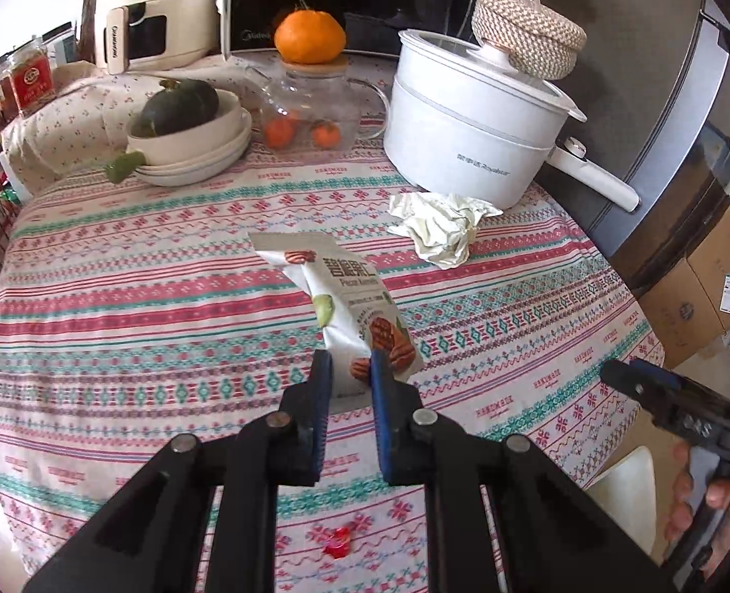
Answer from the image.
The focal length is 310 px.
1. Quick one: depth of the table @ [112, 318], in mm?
That's 201 mm.
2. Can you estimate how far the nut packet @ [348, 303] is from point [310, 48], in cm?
It's about 29.5 cm.
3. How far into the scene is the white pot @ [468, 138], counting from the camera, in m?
It's roughly 0.273 m from the lens.
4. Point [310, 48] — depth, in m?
Approximately 0.247 m.
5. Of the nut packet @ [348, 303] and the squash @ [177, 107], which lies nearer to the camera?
The nut packet.
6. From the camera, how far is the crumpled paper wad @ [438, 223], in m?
It's about 0.283 m away.
